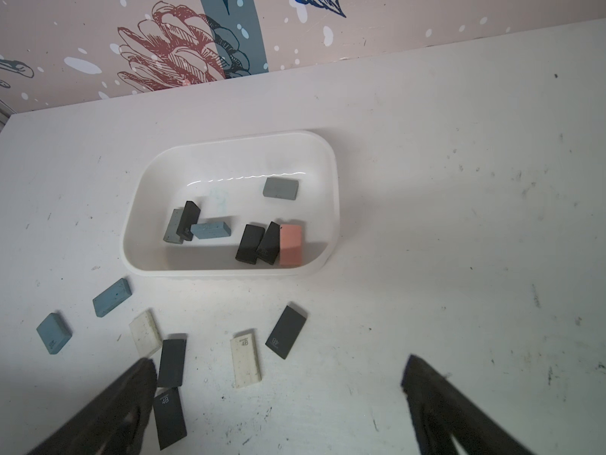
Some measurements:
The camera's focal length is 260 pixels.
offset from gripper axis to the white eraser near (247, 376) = Left by 3 cm / down by 16 cm
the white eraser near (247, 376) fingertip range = 19 cm
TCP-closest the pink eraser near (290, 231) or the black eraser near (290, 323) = The black eraser
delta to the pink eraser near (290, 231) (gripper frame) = Right by 1 cm / down by 5 cm / forward by 21 cm
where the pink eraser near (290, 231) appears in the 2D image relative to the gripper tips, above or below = Above
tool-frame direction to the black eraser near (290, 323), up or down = Down
